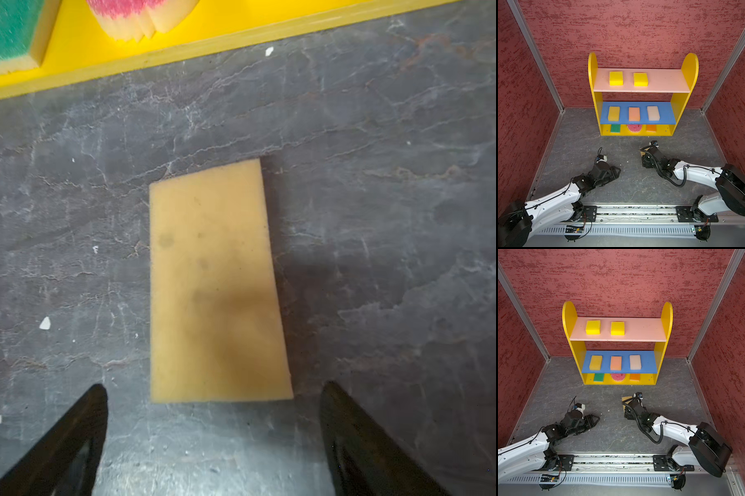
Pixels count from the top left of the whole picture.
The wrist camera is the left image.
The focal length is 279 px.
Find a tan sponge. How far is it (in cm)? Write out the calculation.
Pixel: (214, 283)
Opposite edges: (150, 286), (275, 279)
Span in pixels = sqrt((275 - 150)^2 + (286 - 279)^2) = 125 px
Actual span ≈ 6.7 cm
Distance = focal length * actual span / span in pixels = 279 * 6.7 / 125 = 15.0 cm
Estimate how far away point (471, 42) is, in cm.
16.0
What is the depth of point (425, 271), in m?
0.14
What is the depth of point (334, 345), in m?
0.14
